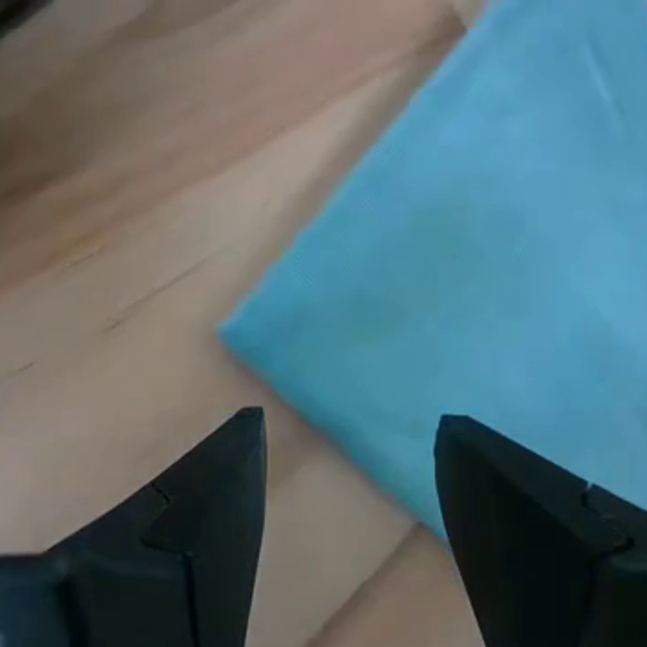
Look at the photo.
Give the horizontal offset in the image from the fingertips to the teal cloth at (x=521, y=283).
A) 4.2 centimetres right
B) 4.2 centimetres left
A)
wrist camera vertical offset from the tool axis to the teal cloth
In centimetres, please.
1.9 centimetres up
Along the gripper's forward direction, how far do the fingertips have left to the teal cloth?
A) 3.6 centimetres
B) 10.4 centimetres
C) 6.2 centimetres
A)
